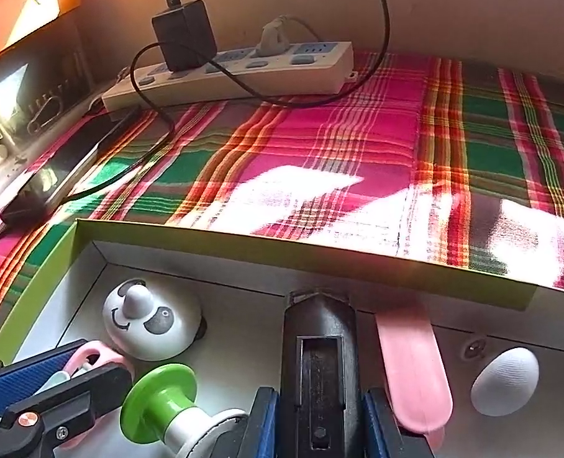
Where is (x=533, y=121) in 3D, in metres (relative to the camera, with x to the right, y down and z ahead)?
(0.184, -0.091, 0.237)

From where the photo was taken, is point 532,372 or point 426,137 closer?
point 532,372

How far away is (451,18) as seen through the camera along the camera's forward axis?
1.026ft

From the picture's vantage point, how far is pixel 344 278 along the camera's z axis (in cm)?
13.2

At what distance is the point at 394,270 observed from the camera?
0.397 feet

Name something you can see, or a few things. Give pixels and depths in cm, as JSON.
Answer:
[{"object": "white textured egg", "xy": [504, 380], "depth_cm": 9.3}]

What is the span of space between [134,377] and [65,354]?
31 millimetres

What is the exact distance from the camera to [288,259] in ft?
0.451

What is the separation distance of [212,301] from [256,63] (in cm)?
23.1

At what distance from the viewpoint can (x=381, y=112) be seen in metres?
0.263

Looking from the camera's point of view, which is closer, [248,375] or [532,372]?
[532,372]

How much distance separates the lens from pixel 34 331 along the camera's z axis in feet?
0.495

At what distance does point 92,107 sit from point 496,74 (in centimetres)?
45.5

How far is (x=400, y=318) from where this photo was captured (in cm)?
11.8

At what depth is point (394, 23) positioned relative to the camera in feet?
1.117

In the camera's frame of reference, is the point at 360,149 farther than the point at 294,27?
No

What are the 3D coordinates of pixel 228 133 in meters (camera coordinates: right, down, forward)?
(-0.039, -0.071, 0.274)

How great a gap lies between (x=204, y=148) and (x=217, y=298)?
139mm
